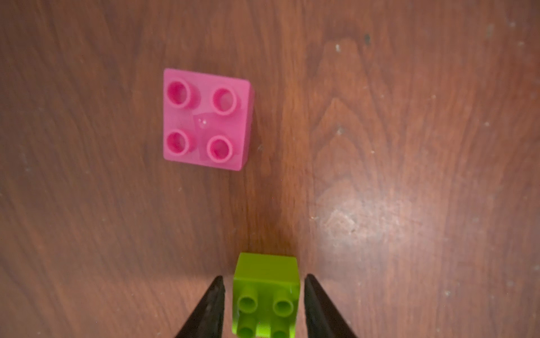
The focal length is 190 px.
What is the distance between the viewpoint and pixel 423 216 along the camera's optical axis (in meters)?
0.10

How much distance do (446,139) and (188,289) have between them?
6.27 inches

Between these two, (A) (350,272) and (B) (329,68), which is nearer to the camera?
(B) (329,68)

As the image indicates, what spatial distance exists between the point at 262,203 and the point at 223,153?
3.7cm

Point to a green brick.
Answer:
(266, 292)

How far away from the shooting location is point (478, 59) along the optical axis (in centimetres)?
8.1

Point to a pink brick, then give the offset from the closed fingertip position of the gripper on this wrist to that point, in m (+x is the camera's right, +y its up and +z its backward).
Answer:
(206, 118), offset (-0.022, 0.069, 0.025)

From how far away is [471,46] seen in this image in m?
0.08

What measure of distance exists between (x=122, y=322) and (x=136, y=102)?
0.14 metres

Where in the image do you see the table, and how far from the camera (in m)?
[409, 146], 0.090 m

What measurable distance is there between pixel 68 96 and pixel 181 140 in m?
0.07

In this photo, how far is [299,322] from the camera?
11.7cm

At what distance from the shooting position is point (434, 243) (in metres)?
0.10

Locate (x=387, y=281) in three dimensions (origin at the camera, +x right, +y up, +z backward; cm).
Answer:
(7.0, -5.8, -10.8)

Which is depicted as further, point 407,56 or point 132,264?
point 132,264

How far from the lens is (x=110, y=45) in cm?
8.5

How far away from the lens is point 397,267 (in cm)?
10.6

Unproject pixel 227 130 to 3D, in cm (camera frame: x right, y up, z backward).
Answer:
(-1.4, 1.5, -7.1)

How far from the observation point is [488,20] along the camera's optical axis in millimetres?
77
